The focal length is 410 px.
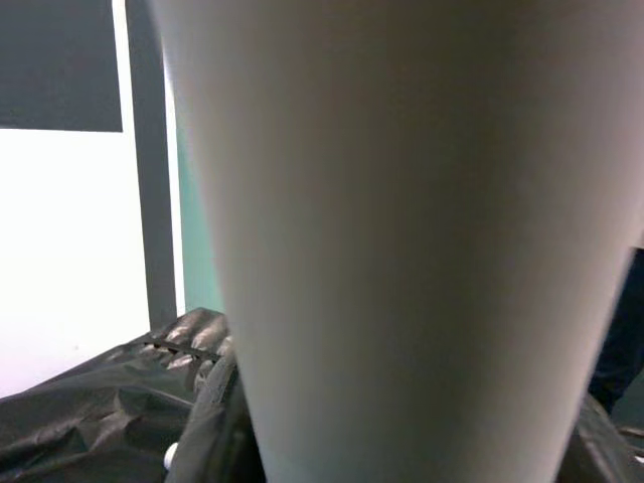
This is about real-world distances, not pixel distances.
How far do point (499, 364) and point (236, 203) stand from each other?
5.5 centimetres

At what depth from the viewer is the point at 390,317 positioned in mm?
74

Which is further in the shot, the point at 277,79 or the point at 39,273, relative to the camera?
the point at 39,273

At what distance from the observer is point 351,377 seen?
0.080m

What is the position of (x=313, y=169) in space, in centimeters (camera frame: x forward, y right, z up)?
(6.6, -0.2, 1.2)

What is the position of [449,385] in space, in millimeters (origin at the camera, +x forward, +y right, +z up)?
(79, 24, -28)

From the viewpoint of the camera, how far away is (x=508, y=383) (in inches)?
2.71

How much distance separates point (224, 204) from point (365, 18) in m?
0.043

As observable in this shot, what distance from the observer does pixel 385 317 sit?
74 mm

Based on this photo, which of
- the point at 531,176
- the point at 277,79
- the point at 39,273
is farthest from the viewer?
the point at 39,273

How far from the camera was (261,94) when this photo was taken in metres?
0.064

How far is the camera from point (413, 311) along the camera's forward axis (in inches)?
2.84

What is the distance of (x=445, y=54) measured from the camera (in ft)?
0.137

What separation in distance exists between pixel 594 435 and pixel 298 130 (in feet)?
0.221

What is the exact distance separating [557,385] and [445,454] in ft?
0.113

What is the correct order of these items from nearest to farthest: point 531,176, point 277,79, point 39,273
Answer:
point 531,176 < point 277,79 < point 39,273

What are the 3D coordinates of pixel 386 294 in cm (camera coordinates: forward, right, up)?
(7.2, 1.1, -0.9)

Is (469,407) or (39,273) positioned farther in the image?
(39,273)

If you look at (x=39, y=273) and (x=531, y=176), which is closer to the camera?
(x=531, y=176)

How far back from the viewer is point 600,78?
33mm

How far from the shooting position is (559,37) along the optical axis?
3.2cm
